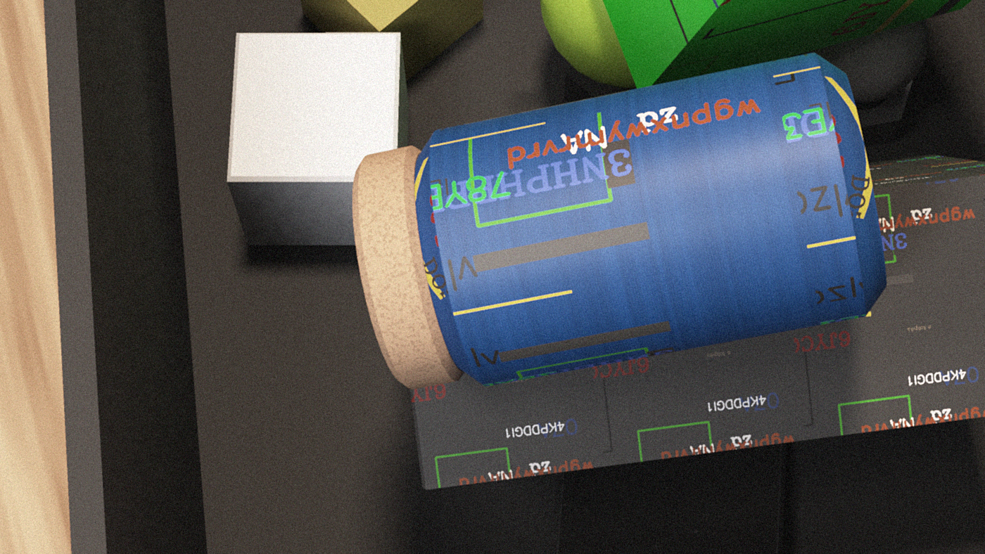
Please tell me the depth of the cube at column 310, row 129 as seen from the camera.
58.6 cm.
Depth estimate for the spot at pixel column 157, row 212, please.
57.5 cm.
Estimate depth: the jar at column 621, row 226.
43.2 cm.
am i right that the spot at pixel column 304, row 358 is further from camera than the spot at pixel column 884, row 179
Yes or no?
Yes.
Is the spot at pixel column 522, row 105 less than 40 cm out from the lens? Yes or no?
No.
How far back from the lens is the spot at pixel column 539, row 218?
43.4 cm.
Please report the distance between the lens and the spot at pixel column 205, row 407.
60.7 cm.
